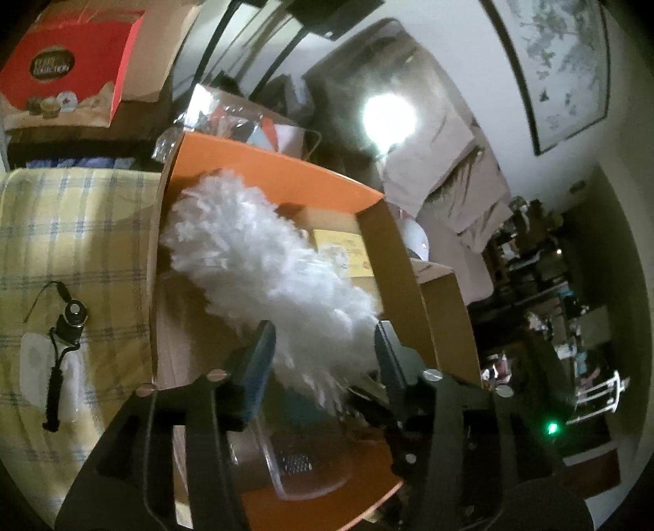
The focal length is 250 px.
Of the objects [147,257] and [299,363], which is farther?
[147,257]

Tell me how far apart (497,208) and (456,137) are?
897 millimetres

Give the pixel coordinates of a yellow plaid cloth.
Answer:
(69, 228)

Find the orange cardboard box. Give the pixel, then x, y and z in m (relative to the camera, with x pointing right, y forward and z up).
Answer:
(261,161), at (-0.052, 0.194, 0.086)

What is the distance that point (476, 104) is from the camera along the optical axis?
0.93 metres

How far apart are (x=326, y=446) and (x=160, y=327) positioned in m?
0.20

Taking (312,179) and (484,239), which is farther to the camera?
(484,239)

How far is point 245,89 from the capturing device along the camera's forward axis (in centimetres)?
76.9

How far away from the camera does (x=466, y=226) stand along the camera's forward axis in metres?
1.45

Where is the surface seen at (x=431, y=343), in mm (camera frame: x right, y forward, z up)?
(119, 255, -86)

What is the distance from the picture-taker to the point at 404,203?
97.6 centimetres

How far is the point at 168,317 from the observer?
17.5 centimetres

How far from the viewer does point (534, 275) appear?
2876 millimetres

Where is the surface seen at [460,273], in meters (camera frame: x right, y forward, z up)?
(0.785, 1.308, -0.045)

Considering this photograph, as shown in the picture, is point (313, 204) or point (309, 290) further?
point (313, 204)

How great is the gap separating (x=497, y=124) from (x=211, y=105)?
147.7 centimetres

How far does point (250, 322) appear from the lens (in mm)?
145

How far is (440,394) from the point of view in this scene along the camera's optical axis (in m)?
0.07

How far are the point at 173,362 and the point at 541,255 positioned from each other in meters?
4.23

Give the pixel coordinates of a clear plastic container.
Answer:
(302,461)

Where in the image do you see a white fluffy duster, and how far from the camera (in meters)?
(261, 261), 0.144 meters
